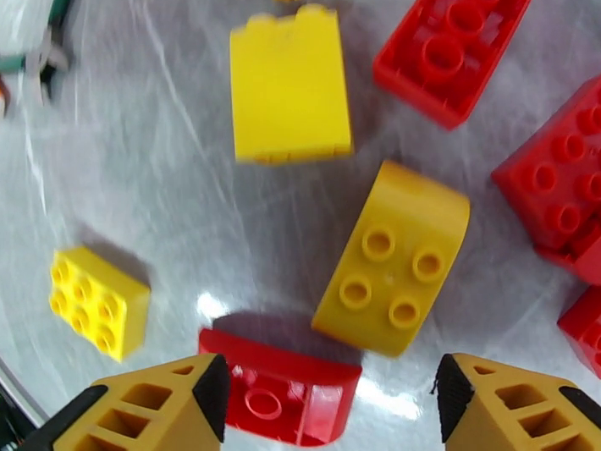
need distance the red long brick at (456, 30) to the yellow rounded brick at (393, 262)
About 72 millimeters.

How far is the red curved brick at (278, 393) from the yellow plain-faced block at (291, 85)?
About 99 millimeters.

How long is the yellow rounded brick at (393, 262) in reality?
About 58 millimeters.

